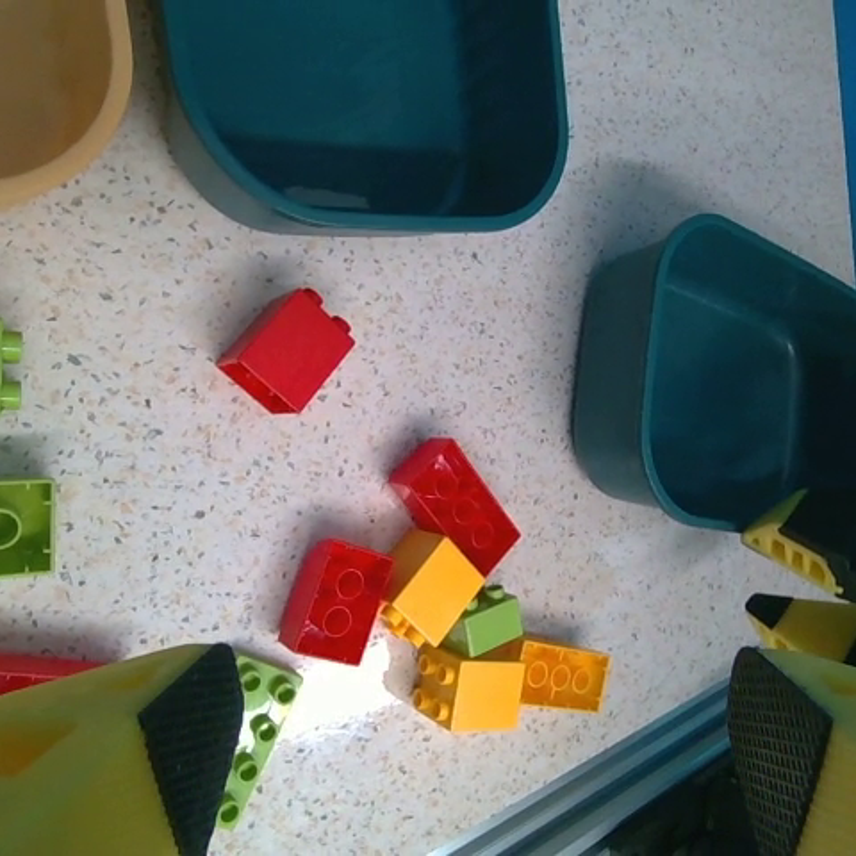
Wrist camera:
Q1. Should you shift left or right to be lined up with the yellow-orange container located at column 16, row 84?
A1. Left.

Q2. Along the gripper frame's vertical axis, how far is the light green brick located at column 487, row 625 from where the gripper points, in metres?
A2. Down 0.15 metres.

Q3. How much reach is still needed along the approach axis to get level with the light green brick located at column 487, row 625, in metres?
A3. 0.18 metres.

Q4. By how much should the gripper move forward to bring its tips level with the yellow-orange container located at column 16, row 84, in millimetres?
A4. 196 millimetres.

